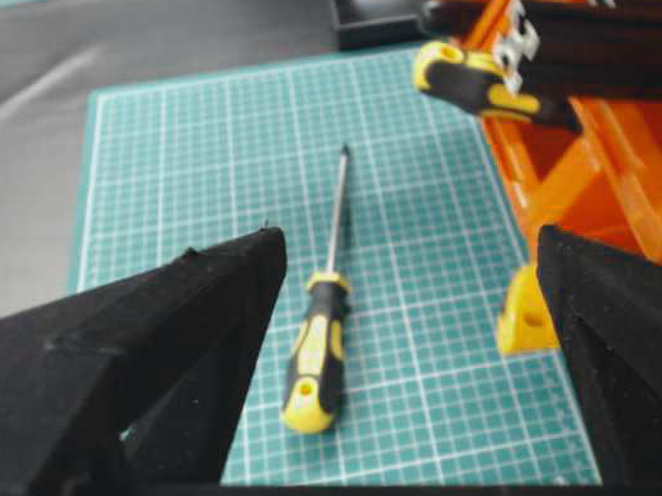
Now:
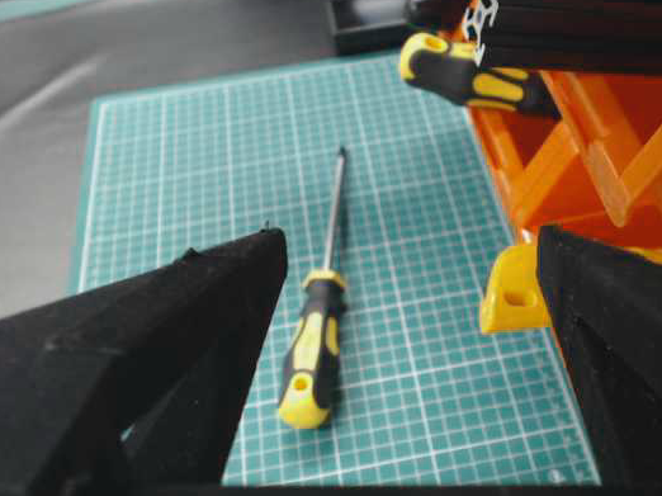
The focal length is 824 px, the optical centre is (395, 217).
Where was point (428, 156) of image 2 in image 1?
[431, 156]
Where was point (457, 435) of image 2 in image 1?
[463, 440]
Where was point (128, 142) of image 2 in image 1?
[128, 136]
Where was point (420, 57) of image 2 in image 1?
[436, 68]
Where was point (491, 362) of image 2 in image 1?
[496, 366]
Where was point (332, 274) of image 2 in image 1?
[337, 277]
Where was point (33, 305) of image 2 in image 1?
[33, 302]
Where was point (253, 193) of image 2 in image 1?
[254, 191]
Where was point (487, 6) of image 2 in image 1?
[522, 35]
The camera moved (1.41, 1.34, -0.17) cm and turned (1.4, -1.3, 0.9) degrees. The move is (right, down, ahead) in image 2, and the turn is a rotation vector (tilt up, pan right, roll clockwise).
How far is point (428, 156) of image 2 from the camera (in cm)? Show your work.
Match in image 1: (431, 156)
Lens distortion: small
Without the rotation = (431, 156) rotated by (-1.4, 1.3, -0.9) degrees = (449, 175)
Disparity in x = 449 - 428 = 21 px
Pixels from centre = 449 - 395 = 54 px
Depth = (focal length * move right - pixels from centre * move ahead) / disparity = (824 * 1.41 - 54 * (-0.17)) / 21 = (1161.84 - (-9.18)) / 21 = 1171.02 / 21 = 55.8 cm
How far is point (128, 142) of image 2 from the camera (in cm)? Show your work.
Match in image 1: (128, 136)
Lens distortion: small
Without the rotation = (128, 136) rotated by (-1.4, 1.3, -0.9) degrees = (148, 161)
Disparity in x = 148 - 128 = 20 px
Pixels from centre = 148 - 395 = -247 px
Depth = (focal length * move right - pixels from centre * move ahead) / disparity = (824 * 1.41 - (-247) * (-0.17)) / 20 = (1161.84 - 41.99) / 20 = 1119.85 / 20 = 56.0 cm
